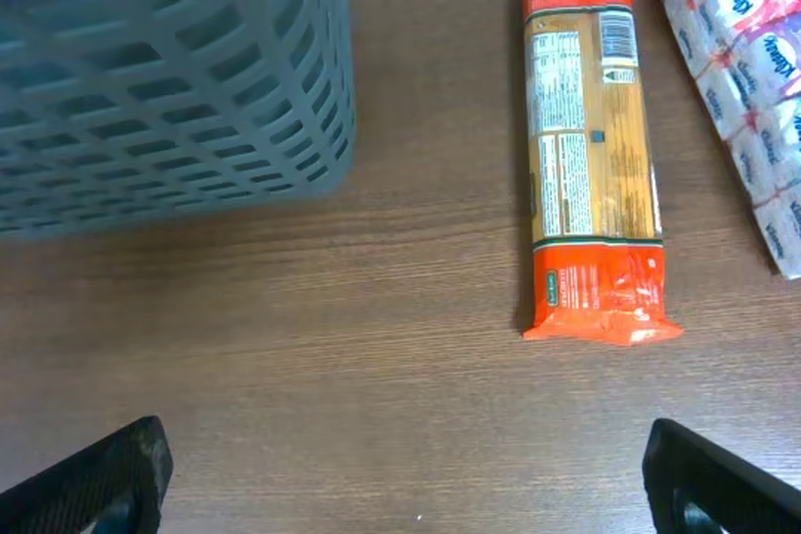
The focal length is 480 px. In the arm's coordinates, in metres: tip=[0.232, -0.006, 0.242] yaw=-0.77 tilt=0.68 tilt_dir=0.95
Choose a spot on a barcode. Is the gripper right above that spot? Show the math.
Barcode: pixel (617, 34)
Going straight down, the gripper lands at: (452, 403)
Offset right in the picture: about 0.129 m
Offset up in the picture: about 0.266 m
Picture right, in the arm's axes = (cos(yaw), sin(yaw)) = (cos(-0.77), sin(-0.77)) = (0.718, -0.696)
Picture up, in the arm's axes = (-sin(yaw), cos(yaw)) = (0.696, 0.718)
Move = offset right * picture right + offset up * picture up = 0.129 * (0.718, -0.696) + 0.266 * (0.696, 0.718) = (0.278, 0.101) m
Goal = tip + move = (0.232, -0.006) + (0.278, 0.101) = (0.510, 0.095) m
Distance to move = sqrt(0.278^2 + 0.101^2) = 0.296 m
Lined up (within 0.02 m)? 0.296 >= 0.02, so no
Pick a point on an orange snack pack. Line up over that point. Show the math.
Orange snack pack: pixel (598, 245)
Going straight down, the gripper lands at: (452, 403)
Offset right in the picture: about 0.100 m
Offset up in the picture: about 0.102 m
Picture right, in the arm's axes = (cos(yaw), sin(yaw)) = (cos(-0.77), sin(-0.77)) = (0.718, -0.696)
Picture up, in the arm's axes = (-sin(yaw), cos(yaw)) = (0.696, 0.718)
Move = offset right * picture right + offset up * picture up = 0.100 * (0.718, -0.696) + 0.102 * (0.696, 0.718) = (0.143, 0.004) m
Goal = tip + move = (0.232, -0.006) + (0.143, 0.004) = (0.375, -0.002) m
Distance to move = sqrt(0.143^2 + 0.004^2) = 0.143 m
Already lined up (within 0.02 m)? 0.143 >= 0.02, so no
